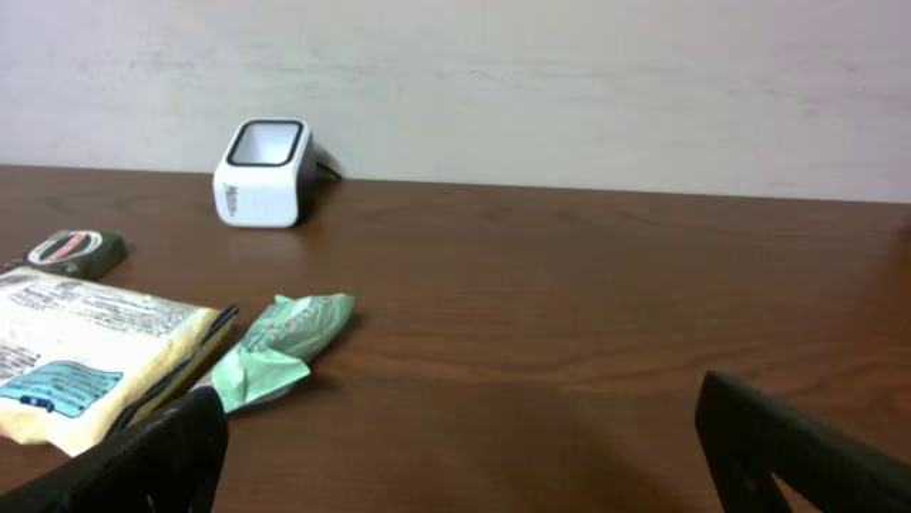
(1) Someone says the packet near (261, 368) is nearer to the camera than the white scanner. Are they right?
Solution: Yes
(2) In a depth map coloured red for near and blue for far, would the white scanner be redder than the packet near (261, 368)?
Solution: No
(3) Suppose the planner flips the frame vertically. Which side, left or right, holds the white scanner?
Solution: Left
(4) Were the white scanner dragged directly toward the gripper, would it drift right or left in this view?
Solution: Right
